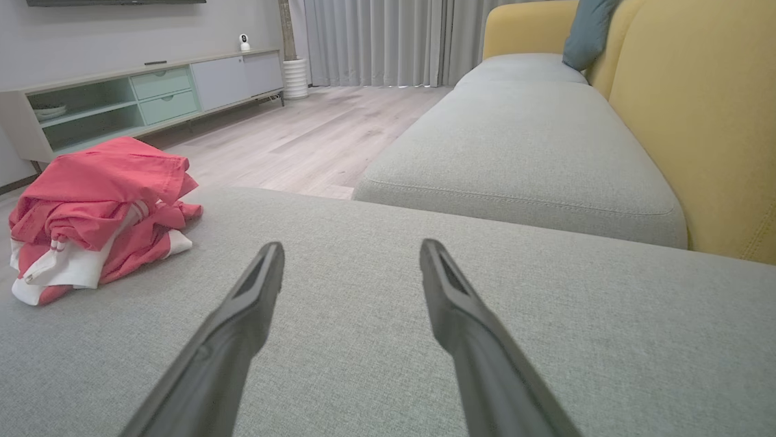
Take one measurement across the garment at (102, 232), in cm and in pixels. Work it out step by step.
Actual size ~ 14.5 cm
Edge pixels: (77, 152), (117, 278)
Apparent size = sqrt((117 - 77)**2 + (278 - 152)**2) = 132 px
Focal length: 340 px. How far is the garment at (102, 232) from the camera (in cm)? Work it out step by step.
Depth = focal length * actual size / apparent size = 340 * 14.5 / 132 = 37.3 cm
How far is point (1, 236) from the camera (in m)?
1.390
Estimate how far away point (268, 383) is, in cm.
24.5
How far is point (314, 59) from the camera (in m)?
4.067
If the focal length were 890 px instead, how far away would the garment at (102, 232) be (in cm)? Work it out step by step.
Depth = focal length * actual size / apparent size = 890 * 14.5 / 132 = 97.8 cm
